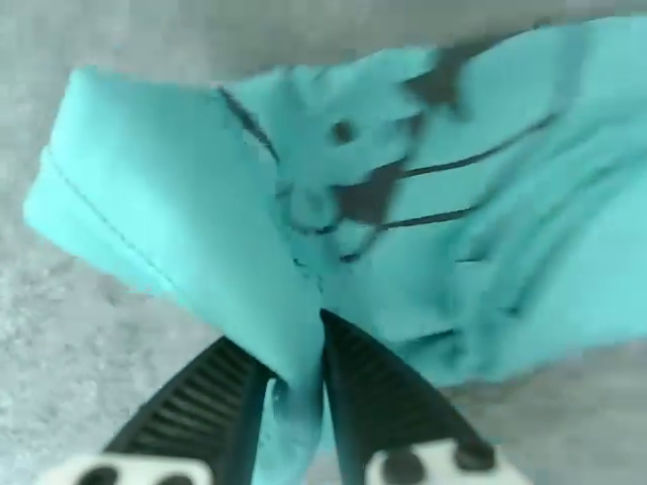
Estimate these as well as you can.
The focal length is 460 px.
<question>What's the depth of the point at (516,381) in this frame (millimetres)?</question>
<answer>210</answer>
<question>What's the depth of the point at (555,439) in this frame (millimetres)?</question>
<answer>218</answer>
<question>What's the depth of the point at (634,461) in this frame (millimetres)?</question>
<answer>222</answer>
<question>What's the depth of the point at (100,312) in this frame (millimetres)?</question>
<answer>200</answer>
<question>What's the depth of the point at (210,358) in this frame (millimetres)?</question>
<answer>108</answer>
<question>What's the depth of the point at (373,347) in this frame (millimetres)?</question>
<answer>116</answer>
